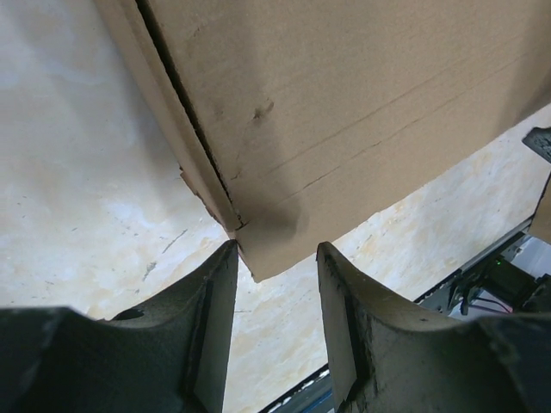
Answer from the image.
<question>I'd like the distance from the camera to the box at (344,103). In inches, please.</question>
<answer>about 5.0 inches</answer>
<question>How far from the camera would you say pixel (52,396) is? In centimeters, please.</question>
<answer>about 3.5 centimeters</answer>
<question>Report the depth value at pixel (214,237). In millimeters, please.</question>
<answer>about 208 millimeters</answer>
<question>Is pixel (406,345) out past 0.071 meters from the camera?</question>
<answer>no</answer>
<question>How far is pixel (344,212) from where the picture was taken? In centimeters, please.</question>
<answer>about 16.7 centimeters</answer>
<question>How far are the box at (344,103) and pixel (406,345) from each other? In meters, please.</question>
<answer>about 0.098 meters</answer>
